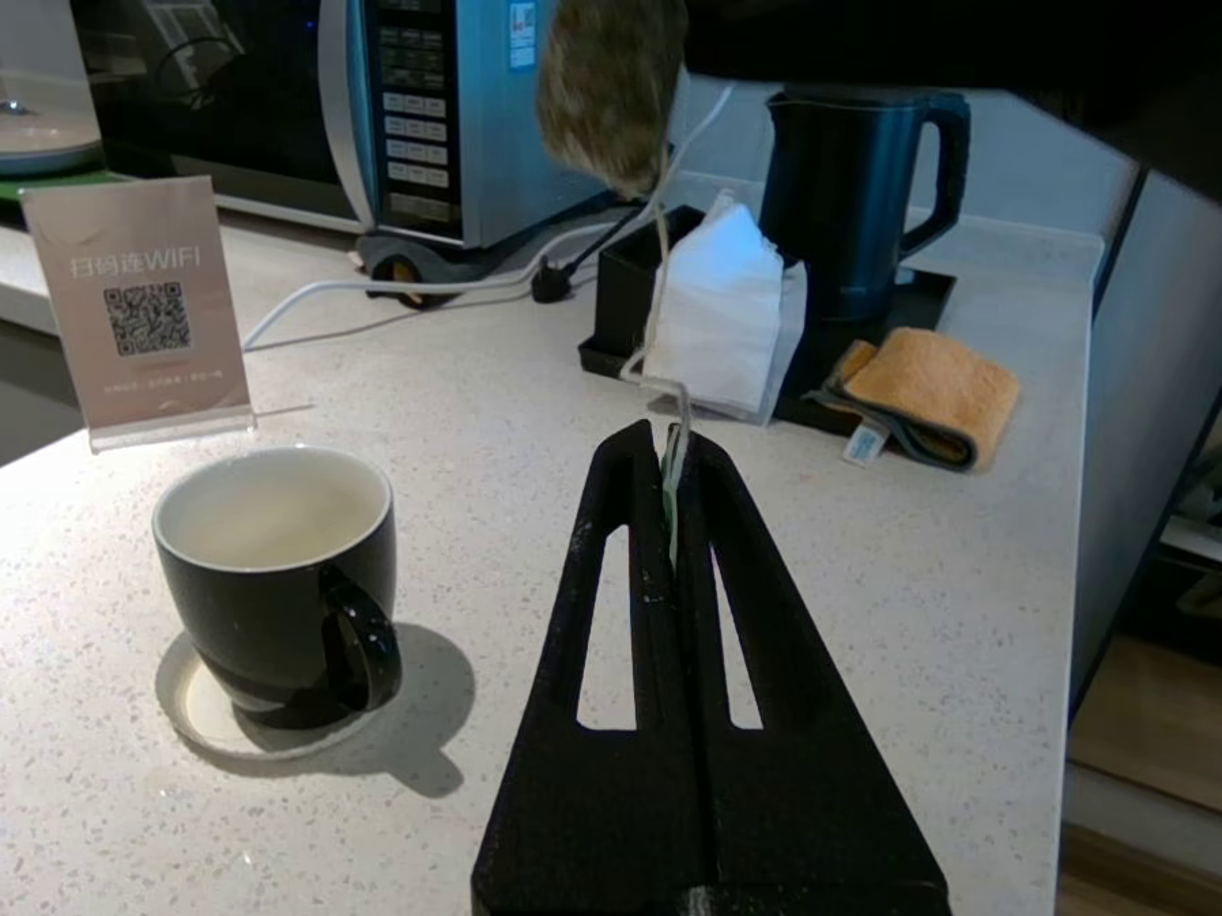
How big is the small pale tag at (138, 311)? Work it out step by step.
Actual size ≈ 15.7 cm
Endpoints: (115, 184), (161, 438)
Apparent size = √((161 - 115)² + (438 - 184)²) = 258 px
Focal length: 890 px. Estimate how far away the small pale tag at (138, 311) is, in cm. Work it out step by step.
Depth = focal length × actual size / apparent size = 890 × 15.7 / 258 = 54.2 cm
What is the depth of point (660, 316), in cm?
60.7
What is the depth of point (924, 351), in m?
0.647
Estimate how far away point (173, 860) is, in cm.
31.9
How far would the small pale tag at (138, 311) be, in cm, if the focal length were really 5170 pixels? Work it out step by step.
Depth = focal length × actual size / apparent size = 5170 × 15.7 / 258 = 314.6 cm
